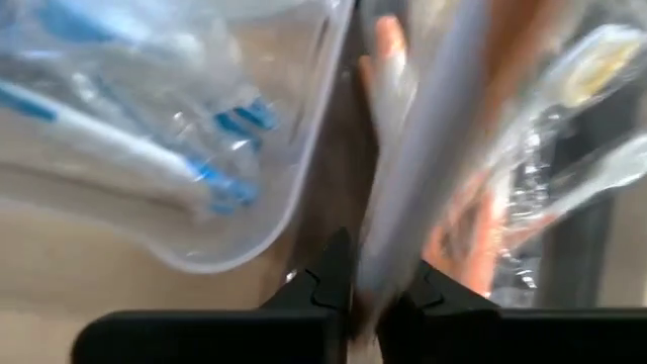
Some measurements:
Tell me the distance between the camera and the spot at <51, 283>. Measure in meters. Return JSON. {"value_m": 0.140}
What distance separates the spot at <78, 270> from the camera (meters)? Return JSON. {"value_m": 0.143}
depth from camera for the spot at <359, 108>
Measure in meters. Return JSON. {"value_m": 0.182}
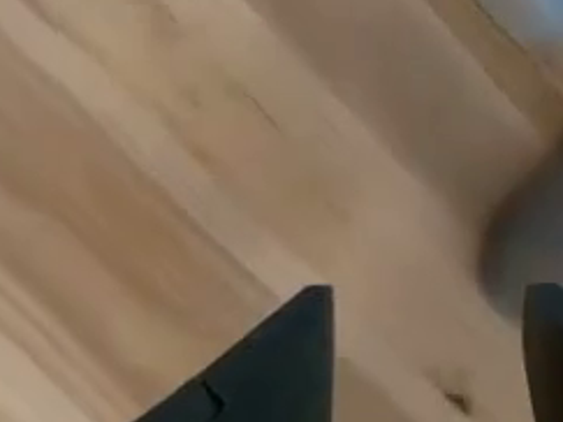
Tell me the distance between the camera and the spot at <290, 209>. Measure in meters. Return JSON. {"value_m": 0.238}
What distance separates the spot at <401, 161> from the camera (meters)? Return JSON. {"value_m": 0.245}
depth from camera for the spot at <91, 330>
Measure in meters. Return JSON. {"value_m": 0.229}
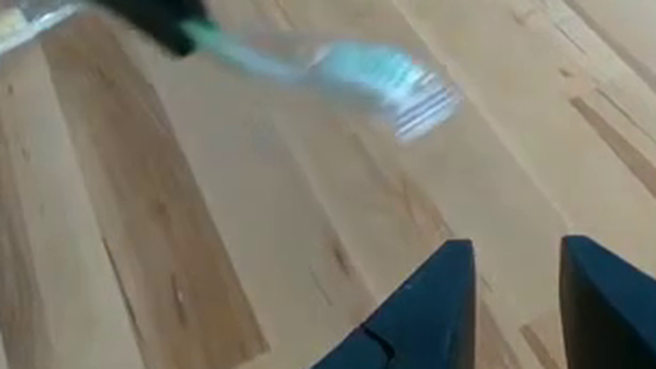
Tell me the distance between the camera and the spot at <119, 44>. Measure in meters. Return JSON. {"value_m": 0.392}
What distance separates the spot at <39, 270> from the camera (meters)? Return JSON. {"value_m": 0.315}
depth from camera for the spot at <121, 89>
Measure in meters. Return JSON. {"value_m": 0.372}
